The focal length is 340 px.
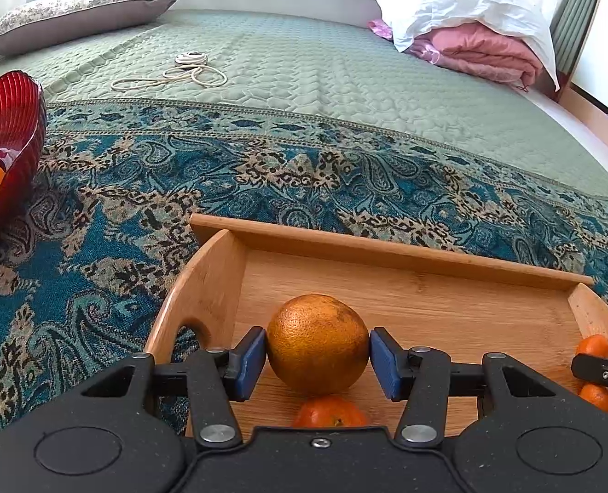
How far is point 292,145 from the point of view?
14.18 inches

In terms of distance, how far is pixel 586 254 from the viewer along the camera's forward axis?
1.106 feet

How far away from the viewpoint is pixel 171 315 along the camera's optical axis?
0.518ft

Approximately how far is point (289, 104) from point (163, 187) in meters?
0.243

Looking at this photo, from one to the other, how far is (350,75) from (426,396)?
0.691 metres

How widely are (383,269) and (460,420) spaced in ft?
0.389

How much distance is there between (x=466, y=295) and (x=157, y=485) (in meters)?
0.246

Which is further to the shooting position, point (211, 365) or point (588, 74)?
point (588, 74)

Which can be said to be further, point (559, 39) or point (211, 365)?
point (559, 39)

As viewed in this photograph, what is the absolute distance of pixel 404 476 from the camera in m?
0.047

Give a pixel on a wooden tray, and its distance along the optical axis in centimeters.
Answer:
[387,256], 23.8 centimeters

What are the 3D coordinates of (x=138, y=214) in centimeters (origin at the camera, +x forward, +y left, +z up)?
(24.9, 13.1, 2.6)

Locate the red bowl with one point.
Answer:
(14, 113)

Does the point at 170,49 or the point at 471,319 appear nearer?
the point at 471,319

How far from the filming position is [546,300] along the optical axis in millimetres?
250

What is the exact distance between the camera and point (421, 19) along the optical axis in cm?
89.2

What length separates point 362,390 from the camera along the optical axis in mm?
177

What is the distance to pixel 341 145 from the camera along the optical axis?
0.381 metres

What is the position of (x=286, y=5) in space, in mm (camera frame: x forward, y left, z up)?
(1153, 86, 986)
